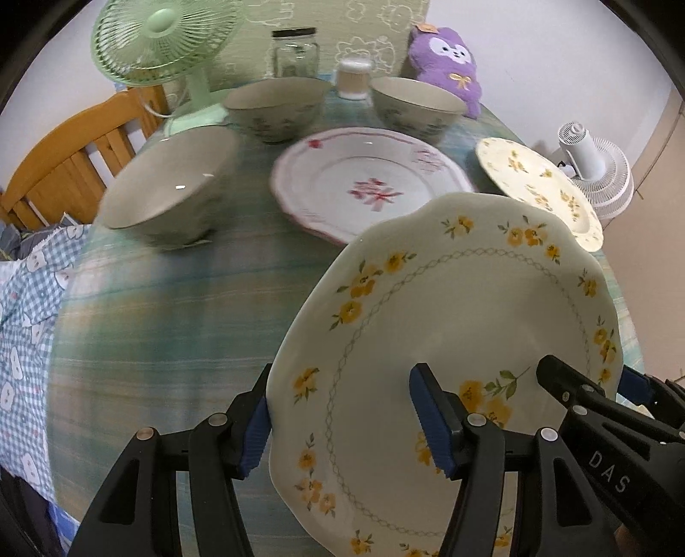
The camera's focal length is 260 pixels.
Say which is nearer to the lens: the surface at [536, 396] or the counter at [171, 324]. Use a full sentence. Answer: Comparing the surface at [536, 396] with the counter at [171, 324], the nearer to the camera is the surface at [536, 396].
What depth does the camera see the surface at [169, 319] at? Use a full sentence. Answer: From where the picture was taken, the surface at [169, 319] is about 17 centimeters away.
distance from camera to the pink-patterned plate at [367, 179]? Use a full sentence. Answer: The pink-patterned plate at [367, 179] lies at roughly 23 centimeters from the camera.
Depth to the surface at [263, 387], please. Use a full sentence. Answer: The surface at [263, 387] lies at roughly 9 centimeters from the camera.
